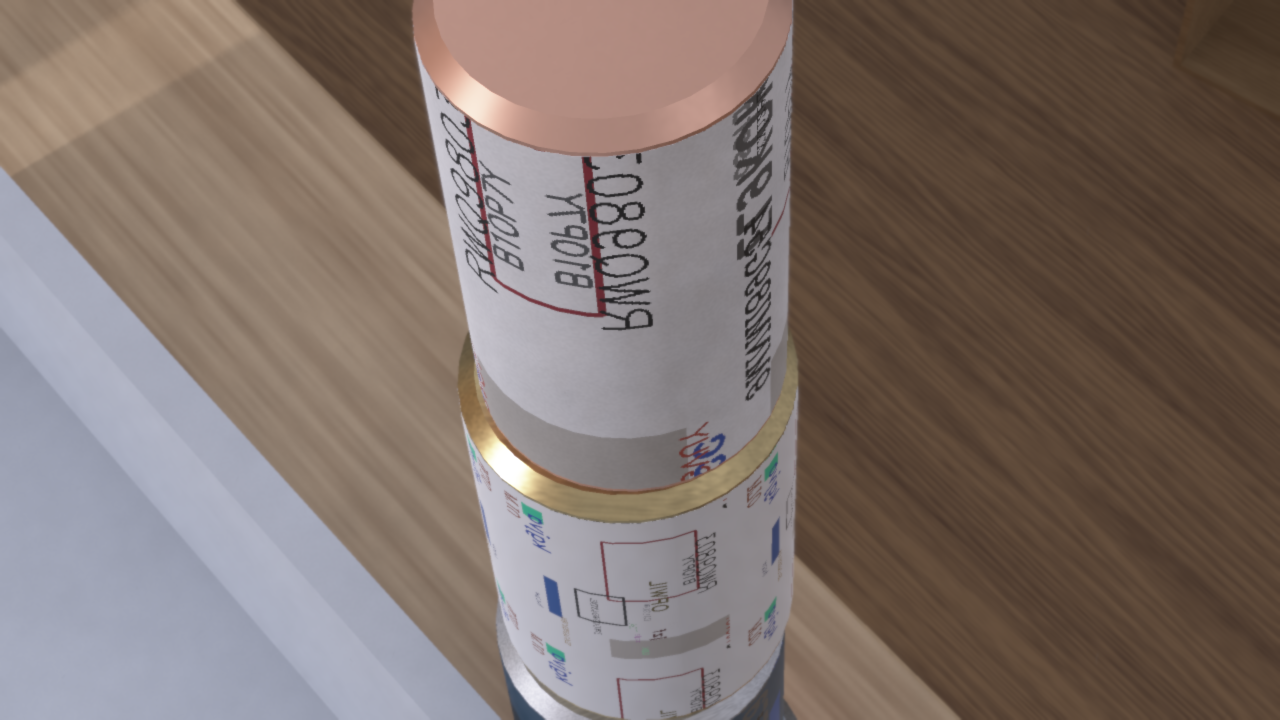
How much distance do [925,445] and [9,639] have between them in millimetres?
1133

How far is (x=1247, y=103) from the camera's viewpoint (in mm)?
1974

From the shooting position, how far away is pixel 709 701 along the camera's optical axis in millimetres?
575

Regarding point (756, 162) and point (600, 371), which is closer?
point (756, 162)

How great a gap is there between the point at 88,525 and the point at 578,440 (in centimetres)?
35.7

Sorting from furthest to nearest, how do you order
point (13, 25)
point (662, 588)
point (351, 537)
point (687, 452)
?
point (13, 25) → point (351, 537) → point (662, 588) → point (687, 452)

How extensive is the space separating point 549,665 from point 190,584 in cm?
23.6

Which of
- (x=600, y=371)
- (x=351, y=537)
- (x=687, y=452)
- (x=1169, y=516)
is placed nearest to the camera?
(x=600, y=371)

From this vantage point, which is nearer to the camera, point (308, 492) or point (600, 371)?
point (600, 371)

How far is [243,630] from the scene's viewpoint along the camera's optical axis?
0.76m

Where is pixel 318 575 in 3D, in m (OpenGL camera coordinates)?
(-0.087, -0.058, -0.636)

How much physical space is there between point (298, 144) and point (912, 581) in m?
0.97

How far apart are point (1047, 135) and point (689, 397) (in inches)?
61.26

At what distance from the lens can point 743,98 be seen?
0.39 meters

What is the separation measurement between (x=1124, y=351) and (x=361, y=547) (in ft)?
3.85

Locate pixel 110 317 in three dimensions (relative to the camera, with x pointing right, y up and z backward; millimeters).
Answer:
(-154, 12, -684)

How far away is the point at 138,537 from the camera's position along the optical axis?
0.78 m

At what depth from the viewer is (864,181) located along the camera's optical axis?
1.95m

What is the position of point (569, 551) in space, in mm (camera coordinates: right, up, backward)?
(-15, -41, -508)

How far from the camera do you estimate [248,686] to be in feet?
2.45

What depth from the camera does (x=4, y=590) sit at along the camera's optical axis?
77.0 centimetres

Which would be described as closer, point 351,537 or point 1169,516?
point 351,537

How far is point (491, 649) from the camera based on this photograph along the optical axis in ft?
2.47
